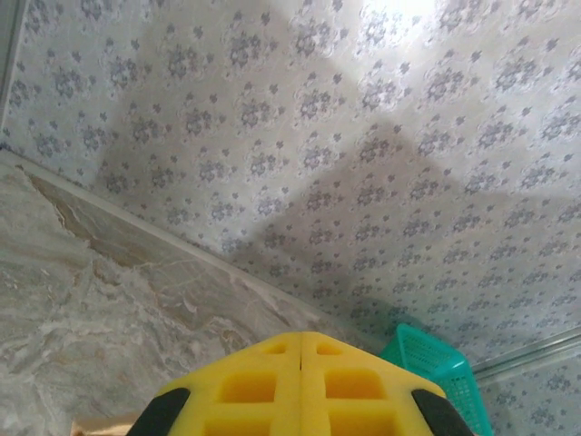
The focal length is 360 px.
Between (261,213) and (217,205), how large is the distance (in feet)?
0.26

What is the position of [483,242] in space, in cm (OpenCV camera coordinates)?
(34.8, 4.3, 65.4)

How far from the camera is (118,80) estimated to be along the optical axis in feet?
1.60

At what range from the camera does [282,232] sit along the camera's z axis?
2.179ft

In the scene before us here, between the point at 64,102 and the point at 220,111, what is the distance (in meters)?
0.23

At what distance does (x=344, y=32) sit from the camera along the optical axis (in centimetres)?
43.1

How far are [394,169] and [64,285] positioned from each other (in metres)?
0.51

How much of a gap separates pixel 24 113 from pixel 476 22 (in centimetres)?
63.2

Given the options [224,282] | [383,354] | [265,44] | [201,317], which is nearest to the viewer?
[265,44]

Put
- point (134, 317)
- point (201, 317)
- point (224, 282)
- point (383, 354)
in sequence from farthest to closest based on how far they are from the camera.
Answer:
point (383, 354), point (224, 282), point (201, 317), point (134, 317)

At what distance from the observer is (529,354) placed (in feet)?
2.89

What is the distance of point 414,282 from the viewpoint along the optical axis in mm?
740

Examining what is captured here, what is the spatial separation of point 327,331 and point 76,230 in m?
0.52

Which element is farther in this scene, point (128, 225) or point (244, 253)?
point (244, 253)

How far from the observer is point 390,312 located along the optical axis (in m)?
0.82

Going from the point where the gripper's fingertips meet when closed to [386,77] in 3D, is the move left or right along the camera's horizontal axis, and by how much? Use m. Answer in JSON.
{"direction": "right", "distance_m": 0.119}

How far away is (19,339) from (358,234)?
0.52 meters

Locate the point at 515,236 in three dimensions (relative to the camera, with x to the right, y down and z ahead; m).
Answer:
(0.400, 0.033, 0.641)

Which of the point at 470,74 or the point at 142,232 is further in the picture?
the point at 142,232

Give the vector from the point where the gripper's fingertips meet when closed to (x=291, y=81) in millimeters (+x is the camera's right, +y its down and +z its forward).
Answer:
(-5, -218, 382)

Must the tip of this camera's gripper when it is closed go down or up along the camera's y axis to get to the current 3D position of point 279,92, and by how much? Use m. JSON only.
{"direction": "up", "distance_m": 0.208}

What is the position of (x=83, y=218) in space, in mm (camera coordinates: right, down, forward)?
(-342, 0, 572)

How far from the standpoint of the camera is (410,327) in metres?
0.79

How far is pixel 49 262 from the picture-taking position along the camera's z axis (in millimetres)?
500

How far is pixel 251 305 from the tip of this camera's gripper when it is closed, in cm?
61.1

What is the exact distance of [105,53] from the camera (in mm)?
464

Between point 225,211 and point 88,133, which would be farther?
point 225,211
